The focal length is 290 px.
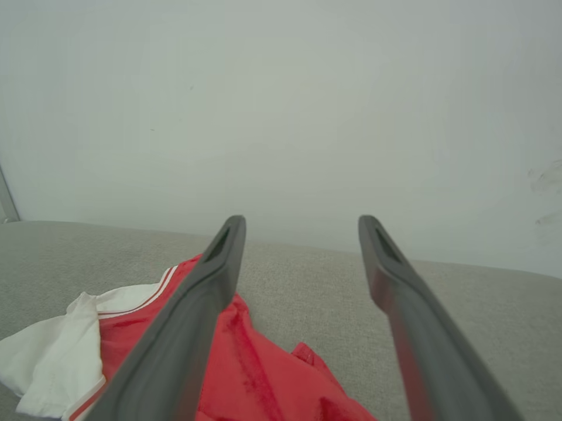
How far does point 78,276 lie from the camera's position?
0.384 metres

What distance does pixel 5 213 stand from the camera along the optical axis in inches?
33.81

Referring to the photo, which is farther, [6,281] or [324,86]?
[324,86]

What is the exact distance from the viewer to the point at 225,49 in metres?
0.567

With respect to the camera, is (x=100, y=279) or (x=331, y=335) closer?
(x=331, y=335)

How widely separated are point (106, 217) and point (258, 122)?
515 millimetres

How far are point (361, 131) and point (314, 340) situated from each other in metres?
0.417

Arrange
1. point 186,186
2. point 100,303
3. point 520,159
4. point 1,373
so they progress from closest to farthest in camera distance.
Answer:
point 1,373 < point 100,303 < point 520,159 < point 186,186

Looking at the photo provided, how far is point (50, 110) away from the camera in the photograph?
28.39 inches

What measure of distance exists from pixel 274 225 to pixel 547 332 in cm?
50.8

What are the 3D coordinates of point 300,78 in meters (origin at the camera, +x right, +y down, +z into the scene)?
(0.038, -0.260, 0.549)

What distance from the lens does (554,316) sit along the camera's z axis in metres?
0.305

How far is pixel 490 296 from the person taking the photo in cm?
34.1

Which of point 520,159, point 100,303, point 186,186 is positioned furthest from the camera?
point 186,186

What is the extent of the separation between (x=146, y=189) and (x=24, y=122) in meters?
0.384

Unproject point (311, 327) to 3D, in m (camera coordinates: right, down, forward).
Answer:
(0.031, 0.121, 0.294)

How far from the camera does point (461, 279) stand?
14.91 inches

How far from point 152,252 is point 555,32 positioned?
75.1 cm

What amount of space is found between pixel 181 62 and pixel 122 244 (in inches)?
15.24

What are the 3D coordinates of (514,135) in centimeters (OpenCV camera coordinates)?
(43.1, -13.9, 48.8)

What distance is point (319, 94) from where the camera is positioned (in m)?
0.551

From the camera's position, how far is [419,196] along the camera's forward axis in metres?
0.569

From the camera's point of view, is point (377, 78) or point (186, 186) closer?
point (377, 78)
